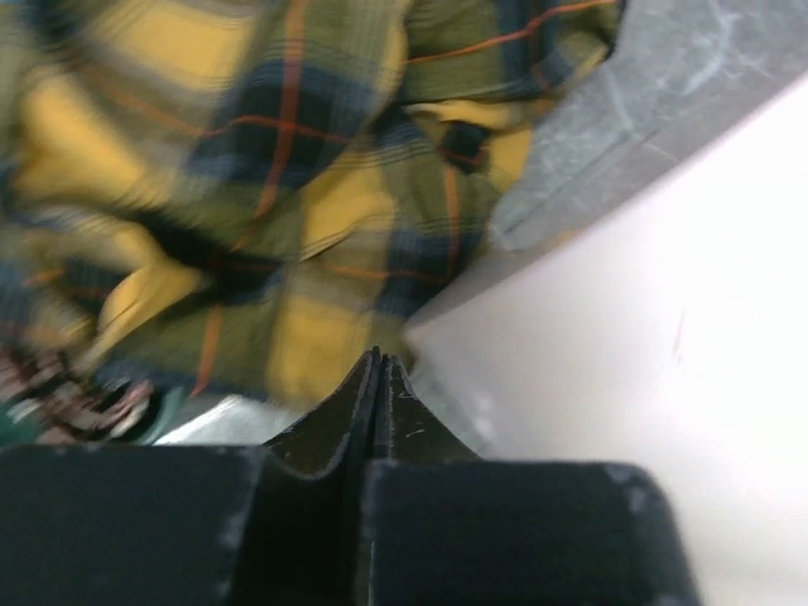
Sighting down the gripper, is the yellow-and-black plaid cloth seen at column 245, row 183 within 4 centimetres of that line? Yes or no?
no
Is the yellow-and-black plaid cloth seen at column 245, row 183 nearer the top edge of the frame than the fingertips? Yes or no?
yes
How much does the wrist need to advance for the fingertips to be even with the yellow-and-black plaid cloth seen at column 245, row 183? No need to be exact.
approx. 8 centimetres
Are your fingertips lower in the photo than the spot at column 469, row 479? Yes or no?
no
